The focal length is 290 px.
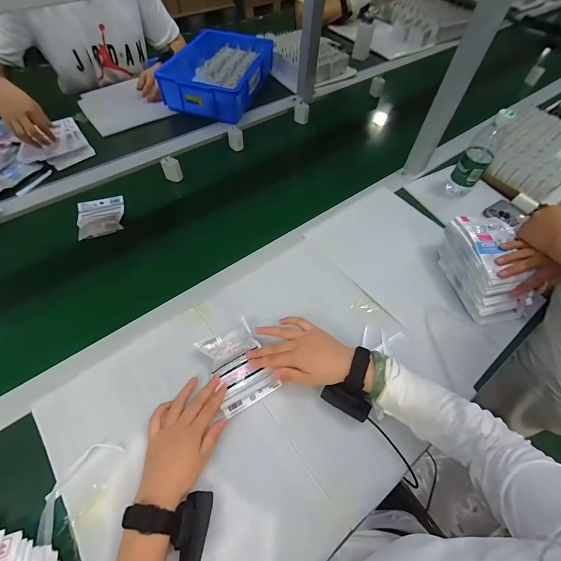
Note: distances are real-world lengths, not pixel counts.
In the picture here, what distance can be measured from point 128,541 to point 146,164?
760mm

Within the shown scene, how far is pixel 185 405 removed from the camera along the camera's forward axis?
0.421 metres

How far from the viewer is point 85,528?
0.359 metres

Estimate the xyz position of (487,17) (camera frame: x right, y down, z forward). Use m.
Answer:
(0.353, -0.449, 0.492)

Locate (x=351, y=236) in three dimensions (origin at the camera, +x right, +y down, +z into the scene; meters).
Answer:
(0.147, -0.092, 0.602)

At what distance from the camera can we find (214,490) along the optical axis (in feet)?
1.279

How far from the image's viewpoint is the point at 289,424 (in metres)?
0.434

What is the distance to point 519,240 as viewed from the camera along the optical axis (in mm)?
511

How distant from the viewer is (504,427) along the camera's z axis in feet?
1.183

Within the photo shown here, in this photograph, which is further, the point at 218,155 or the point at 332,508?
the point at 218,155

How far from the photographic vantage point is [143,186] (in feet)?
2.495

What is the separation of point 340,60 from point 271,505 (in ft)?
3.974

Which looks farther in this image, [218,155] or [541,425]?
[218,155]

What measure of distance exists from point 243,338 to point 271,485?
209mm

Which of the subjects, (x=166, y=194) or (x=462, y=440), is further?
(x=166, y=194)

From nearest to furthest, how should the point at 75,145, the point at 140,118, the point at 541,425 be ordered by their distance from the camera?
the point at 541,425 < the point at 75,145 < the point at 140,118

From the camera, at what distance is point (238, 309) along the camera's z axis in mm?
527

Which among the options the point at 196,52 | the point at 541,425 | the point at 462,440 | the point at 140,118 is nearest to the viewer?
the point at 462,440

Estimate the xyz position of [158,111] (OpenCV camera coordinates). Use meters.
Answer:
(-0.367, -0.510, 0.871)

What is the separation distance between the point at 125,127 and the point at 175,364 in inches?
28.55

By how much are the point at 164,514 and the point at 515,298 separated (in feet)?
2.054

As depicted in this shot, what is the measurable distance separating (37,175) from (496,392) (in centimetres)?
116.4

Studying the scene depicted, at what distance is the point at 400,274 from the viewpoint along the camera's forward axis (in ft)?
1.850
